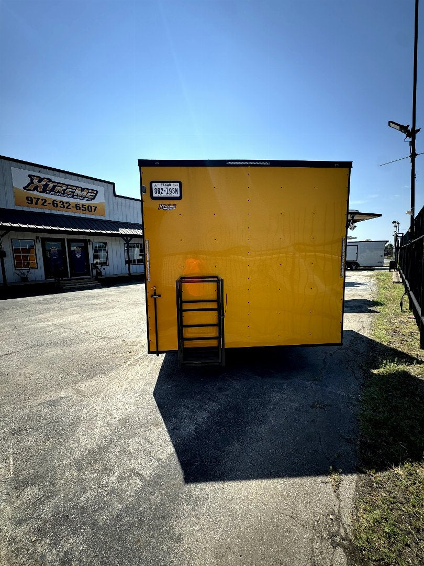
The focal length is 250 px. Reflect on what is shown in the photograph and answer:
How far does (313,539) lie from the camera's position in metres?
1.87

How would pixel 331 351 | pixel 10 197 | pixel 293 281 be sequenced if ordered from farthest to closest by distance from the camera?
1. pixel 10 197
2. pixel 331 351
3. pixel 293 281

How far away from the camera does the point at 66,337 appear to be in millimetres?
6789

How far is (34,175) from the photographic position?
17078 mm

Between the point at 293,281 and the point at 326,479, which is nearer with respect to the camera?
the point at 326,479

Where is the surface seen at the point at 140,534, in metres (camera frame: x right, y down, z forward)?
(-0.56, 1.97, 1.95)

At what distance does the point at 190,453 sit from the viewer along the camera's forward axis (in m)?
2.75

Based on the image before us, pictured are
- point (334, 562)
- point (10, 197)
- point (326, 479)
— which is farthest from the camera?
point (10, 197)

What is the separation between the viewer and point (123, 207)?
23.5 m

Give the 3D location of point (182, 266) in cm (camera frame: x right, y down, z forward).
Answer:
(-52, -29, 443)

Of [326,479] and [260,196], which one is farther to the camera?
[260,196]

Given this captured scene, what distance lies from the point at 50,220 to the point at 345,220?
1876cm

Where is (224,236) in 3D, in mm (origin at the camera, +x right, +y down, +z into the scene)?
(219, -823, 4414)

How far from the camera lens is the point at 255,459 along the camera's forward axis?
265cm

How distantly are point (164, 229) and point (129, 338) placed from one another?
3.60 m

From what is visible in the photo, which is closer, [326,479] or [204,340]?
[326,479]

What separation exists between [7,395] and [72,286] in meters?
14.8

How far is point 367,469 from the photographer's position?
8.06 ft

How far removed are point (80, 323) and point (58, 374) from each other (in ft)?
12.3

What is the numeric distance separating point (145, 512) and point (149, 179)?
425cm

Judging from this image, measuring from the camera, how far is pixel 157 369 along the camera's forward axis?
16.0 feet

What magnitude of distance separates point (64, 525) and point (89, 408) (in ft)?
5.73

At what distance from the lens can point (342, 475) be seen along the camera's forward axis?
241 centimetres
